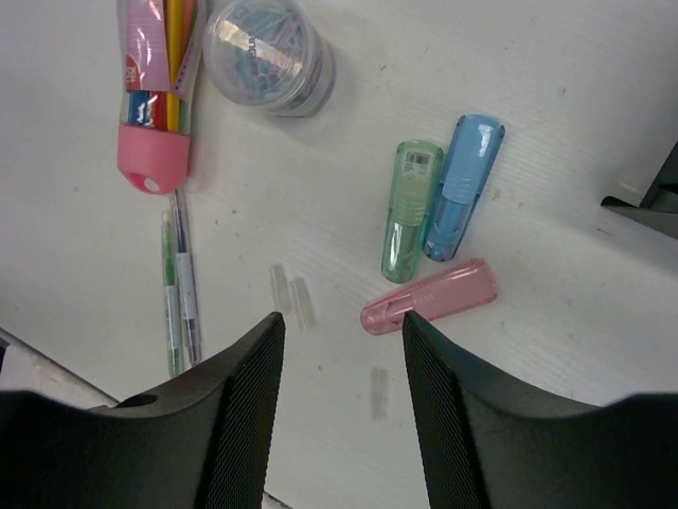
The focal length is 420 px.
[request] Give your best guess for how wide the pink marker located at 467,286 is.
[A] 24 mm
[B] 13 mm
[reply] A
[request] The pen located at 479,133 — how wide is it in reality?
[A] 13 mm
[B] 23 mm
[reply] B
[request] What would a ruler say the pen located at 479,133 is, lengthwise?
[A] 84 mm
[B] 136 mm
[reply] A
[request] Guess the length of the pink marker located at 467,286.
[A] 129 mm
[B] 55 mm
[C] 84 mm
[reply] C
